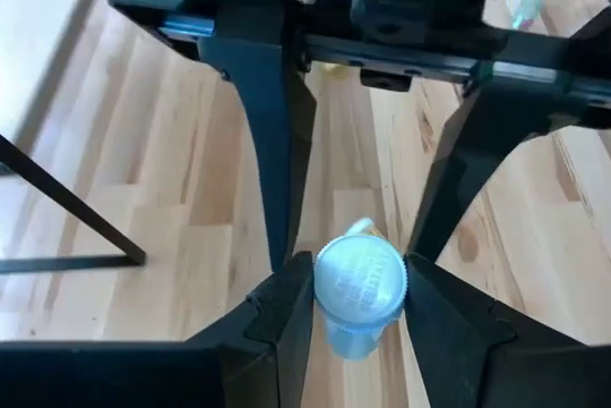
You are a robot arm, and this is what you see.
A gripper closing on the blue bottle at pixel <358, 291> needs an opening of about 2.5 cm.
